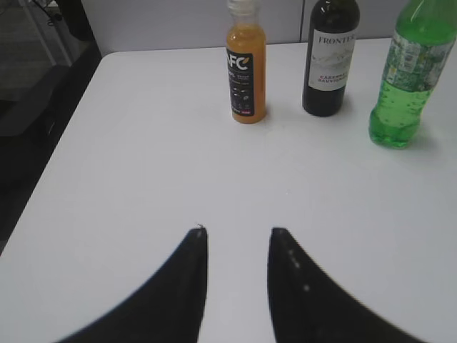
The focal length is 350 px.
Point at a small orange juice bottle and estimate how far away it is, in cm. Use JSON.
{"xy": [246, 35], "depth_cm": 43.0}
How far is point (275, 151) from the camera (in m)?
0.490
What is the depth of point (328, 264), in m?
0.371
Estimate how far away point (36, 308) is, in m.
0.352
